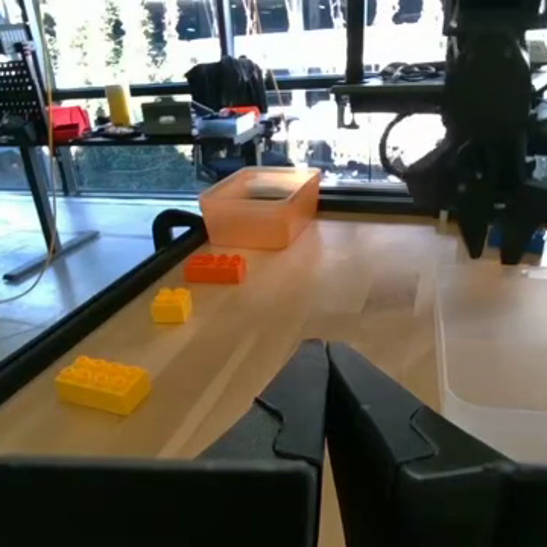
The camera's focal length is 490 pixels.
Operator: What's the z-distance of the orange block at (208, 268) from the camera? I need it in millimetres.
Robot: 565 millimetres.
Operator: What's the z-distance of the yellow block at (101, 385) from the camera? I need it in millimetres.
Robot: 362 millimetres.
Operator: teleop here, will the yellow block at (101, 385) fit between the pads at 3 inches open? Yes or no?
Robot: Yes.
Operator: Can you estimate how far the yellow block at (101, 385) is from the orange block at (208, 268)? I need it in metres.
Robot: 0.228 metres.
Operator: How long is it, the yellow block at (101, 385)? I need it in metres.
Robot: 0.070 metres.
